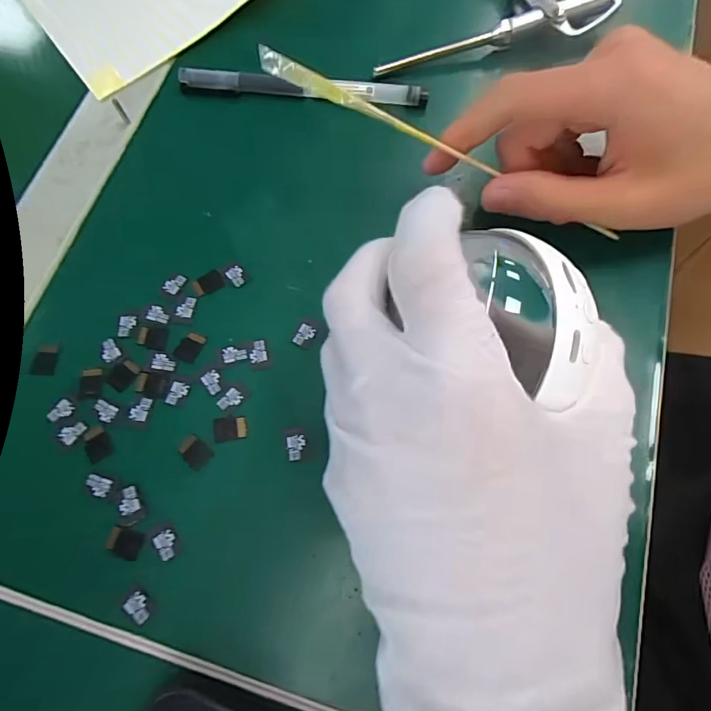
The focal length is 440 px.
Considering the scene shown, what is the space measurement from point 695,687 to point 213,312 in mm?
459

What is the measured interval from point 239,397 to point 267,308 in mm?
46

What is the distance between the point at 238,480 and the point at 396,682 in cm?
9.9

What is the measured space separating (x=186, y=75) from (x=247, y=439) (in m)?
0.22

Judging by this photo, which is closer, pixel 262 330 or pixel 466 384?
pixel 466 384

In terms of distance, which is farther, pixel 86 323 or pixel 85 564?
pixel 86 323

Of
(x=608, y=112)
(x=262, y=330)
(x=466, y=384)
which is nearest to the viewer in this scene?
(x=466, y=384)

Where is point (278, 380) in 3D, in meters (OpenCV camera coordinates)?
(-0.036, 0.012, 0.209)

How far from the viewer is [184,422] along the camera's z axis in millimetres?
203

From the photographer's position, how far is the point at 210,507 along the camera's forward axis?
0.19m

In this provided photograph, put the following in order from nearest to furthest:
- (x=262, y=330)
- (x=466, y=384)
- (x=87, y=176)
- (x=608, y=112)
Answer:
(x=466, y=384) → (x=608, y=112) → (x=262, y=330) → (x=87, y=176)

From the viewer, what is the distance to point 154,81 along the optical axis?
0.27m

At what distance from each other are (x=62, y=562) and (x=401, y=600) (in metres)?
0.15

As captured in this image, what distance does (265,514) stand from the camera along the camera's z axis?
191 millimetres

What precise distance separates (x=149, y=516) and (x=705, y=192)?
0.28 metres

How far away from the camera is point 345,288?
14.1 centimetres

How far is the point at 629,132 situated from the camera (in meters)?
0.17

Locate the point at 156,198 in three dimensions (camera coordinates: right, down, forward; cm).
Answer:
(-11.0, -8.7, 24.5)

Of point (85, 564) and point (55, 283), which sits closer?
point (85, 564)

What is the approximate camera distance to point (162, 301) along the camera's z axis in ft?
0.73

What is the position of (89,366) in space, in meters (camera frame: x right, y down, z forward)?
(-0.128, 0.005, 0.213)

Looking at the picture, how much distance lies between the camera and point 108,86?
0.27 metres

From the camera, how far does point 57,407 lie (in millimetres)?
206
